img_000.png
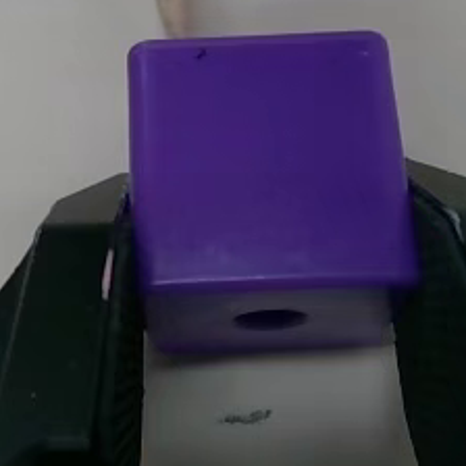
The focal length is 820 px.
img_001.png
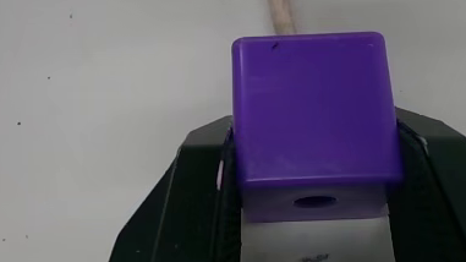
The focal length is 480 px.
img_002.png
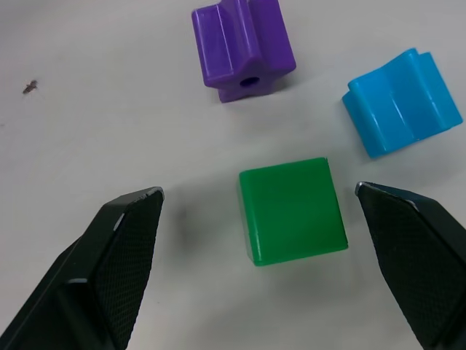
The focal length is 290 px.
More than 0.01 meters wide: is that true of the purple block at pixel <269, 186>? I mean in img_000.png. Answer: yes
